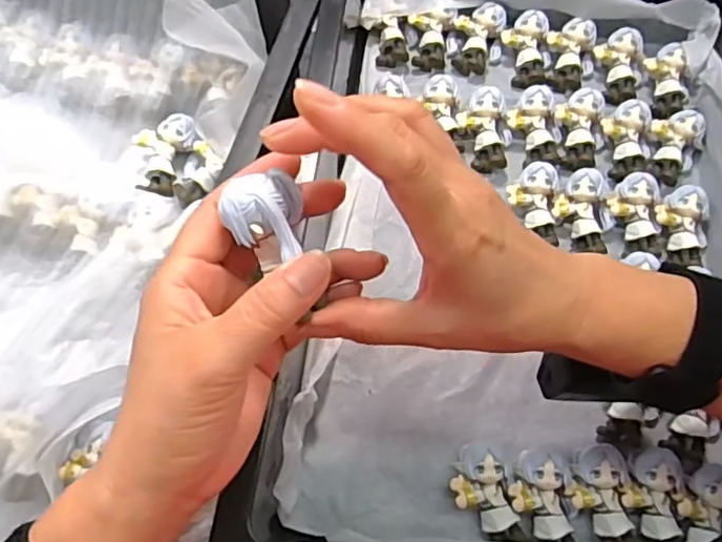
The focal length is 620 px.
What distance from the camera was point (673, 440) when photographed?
1.235 feet

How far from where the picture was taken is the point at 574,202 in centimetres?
43.3

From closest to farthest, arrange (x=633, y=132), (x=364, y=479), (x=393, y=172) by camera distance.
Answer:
(x=393, y=172), (x=364, y=479), (x=633, y=132)

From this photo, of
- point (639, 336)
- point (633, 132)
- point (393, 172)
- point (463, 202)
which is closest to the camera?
point (393, 172)

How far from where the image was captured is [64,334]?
355mm

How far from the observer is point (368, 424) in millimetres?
390

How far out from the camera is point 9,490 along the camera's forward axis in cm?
35.2

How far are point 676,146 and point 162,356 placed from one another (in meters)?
0.389

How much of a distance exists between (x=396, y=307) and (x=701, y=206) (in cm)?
28.8

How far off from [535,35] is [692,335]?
30.4 centimetres

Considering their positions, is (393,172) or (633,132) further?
(633,132)

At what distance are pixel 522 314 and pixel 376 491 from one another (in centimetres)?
17.3

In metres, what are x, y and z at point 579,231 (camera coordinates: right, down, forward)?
(0.155, -0.028, 0.428)

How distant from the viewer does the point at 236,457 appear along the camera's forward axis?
0.267 metres

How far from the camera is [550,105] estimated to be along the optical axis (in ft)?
1.492

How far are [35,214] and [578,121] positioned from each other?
0.379 metres

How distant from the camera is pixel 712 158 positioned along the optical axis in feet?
1.446

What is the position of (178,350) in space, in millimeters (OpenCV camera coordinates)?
(-63, 28, 225)

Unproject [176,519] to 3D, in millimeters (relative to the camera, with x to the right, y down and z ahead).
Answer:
(-69, 95, 246)

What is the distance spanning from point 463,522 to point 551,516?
52 millimetres

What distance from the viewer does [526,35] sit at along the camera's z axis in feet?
1.586

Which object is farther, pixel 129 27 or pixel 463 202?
pixel 129 27
